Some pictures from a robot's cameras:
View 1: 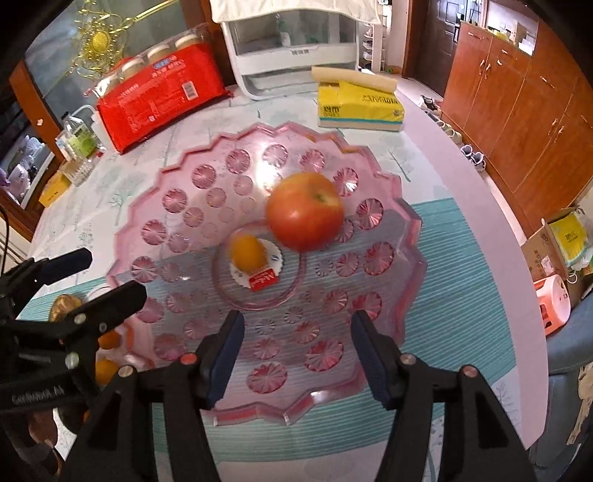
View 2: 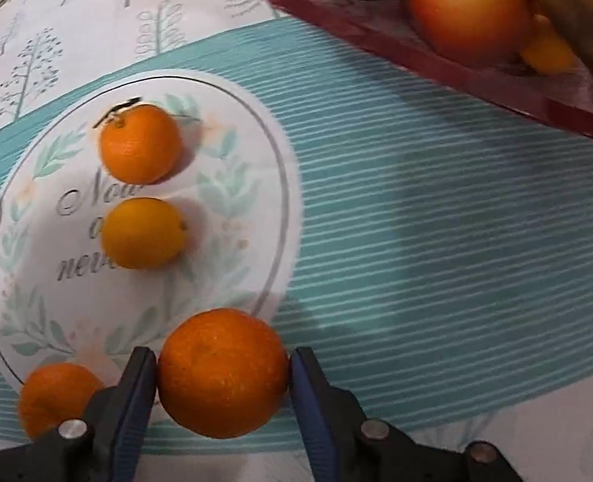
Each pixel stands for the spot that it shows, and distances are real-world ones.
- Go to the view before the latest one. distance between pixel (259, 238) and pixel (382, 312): 0.147 meters.
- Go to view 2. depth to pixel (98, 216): 0.175 meters.
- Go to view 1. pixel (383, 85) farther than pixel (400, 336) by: 0.141 meters.
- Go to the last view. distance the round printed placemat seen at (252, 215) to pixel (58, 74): 0.209 meters.
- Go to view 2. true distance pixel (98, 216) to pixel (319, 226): 0.112 meters.
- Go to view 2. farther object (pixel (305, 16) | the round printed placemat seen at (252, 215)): The round printed placemat seen at (252, 215).
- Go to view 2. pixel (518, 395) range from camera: 0.122 meters.
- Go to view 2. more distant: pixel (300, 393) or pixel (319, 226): Pixel (319, 226).
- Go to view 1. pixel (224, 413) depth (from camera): 0.107 meters.
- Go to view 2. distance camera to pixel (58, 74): 0.230 meters.
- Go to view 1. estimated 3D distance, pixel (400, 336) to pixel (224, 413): 0.117 meters.
